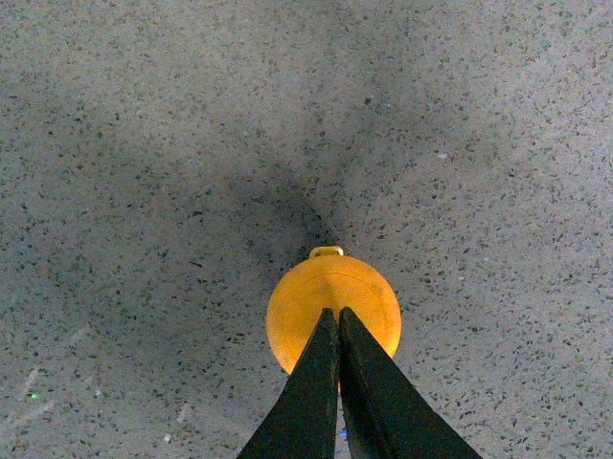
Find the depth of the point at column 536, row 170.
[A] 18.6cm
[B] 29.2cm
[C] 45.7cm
A
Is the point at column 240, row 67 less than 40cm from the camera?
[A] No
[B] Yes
B
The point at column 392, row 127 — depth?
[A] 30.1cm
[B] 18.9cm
B
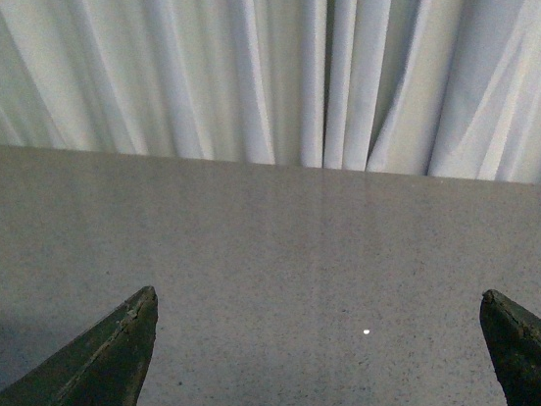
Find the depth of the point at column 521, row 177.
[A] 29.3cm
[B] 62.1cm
B
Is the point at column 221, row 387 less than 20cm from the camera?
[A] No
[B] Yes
A
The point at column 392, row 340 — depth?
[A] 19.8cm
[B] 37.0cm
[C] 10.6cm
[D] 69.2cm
B
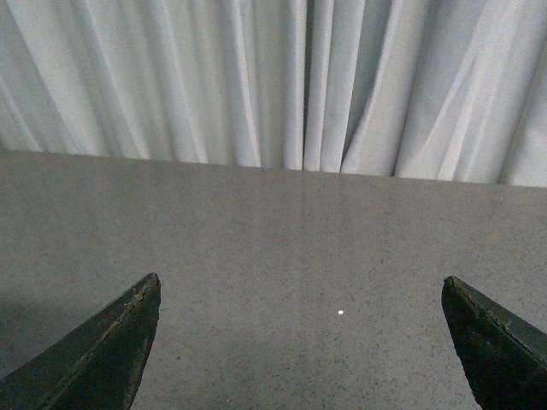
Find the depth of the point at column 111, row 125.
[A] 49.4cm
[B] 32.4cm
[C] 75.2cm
C
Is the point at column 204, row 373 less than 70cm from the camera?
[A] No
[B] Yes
B
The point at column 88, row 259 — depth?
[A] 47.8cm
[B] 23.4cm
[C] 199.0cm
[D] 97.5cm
A
